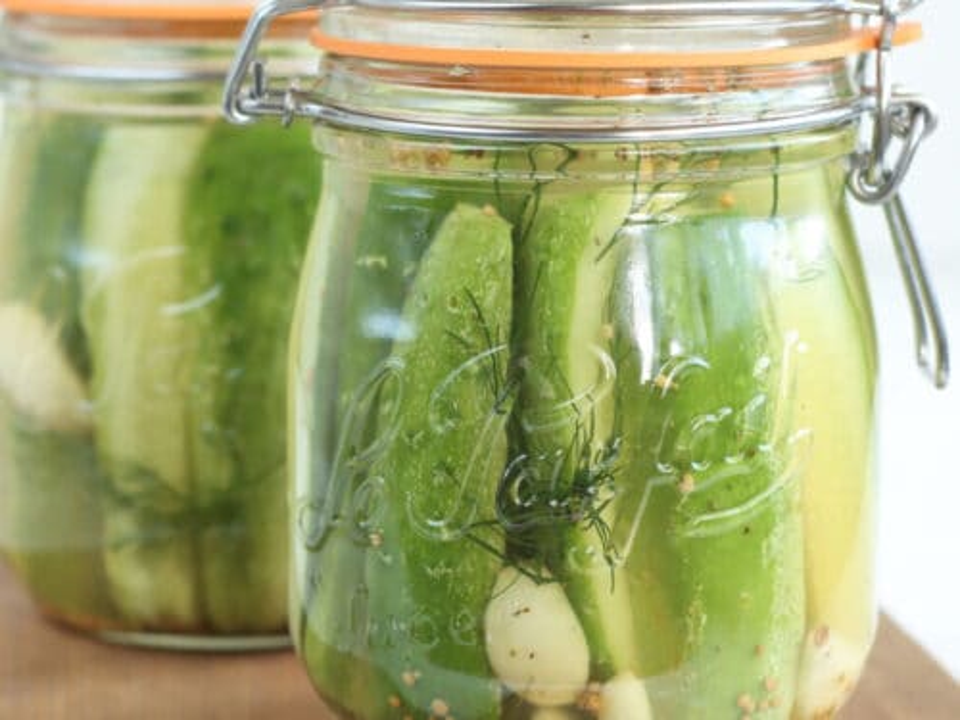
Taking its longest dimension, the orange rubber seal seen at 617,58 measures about 9.9 cm.
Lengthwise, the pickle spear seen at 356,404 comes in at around 8.8 cm.
